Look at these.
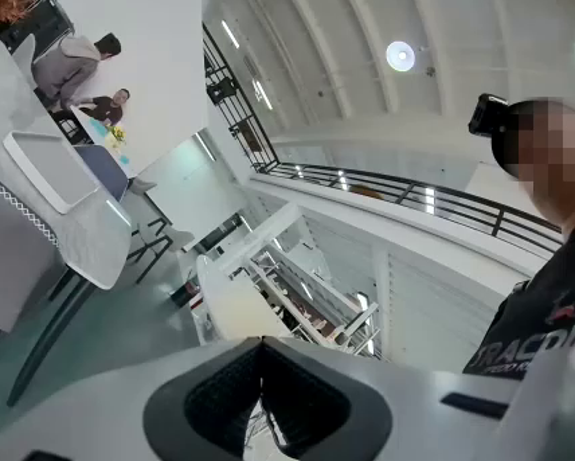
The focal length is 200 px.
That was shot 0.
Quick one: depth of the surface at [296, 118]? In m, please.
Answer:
The depth is 6.84 m.
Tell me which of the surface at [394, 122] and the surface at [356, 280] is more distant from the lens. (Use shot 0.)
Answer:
That's the surface at [394, 122].
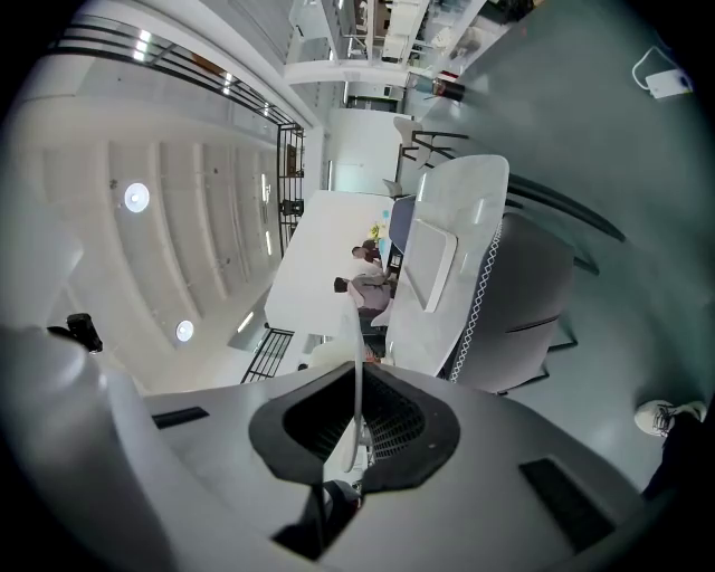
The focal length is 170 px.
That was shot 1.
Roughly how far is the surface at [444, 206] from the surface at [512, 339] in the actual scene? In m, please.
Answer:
I'd say 0.45 m.
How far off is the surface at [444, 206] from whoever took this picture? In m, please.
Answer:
Depth: 0.51 m.
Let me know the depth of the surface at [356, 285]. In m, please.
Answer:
About 2.02 m.
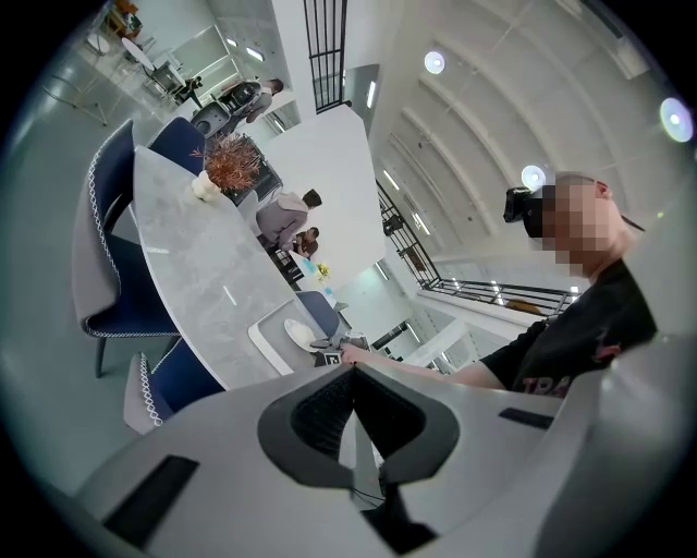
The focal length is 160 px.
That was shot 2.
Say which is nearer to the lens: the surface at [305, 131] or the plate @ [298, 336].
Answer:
The plate @ [298, 336], it seems.
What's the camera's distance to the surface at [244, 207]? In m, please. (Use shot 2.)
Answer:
1.29 m or so.
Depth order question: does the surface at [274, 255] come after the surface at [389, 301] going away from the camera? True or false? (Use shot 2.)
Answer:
false
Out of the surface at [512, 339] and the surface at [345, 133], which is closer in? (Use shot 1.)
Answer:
Pretty sure it's the surface at [512, 339].
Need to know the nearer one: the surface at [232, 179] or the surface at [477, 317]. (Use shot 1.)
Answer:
The surface at [477, 317] is the nearer one.
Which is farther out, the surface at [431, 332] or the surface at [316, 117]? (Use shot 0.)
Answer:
The surface at [316, 117] is farther.
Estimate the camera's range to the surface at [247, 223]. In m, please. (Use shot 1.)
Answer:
The depth is 5.94 m.
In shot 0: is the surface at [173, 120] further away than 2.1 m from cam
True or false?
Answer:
true
